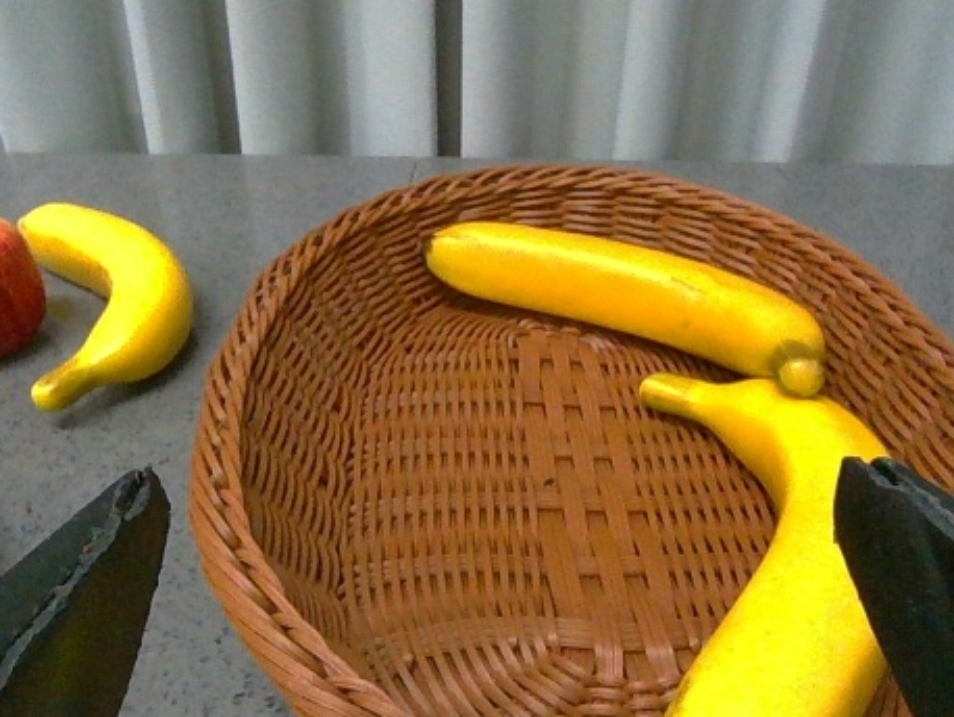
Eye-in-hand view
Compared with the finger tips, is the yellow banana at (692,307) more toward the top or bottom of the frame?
top
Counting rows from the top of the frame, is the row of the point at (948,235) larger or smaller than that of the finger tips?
smaller
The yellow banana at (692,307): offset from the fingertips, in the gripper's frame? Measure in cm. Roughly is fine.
11 cm right, then 11 cm down, then 22 cm forward
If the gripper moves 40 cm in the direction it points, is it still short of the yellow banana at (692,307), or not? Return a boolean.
false
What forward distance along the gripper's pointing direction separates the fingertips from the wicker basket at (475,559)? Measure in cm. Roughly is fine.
12 cm
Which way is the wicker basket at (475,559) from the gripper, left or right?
right
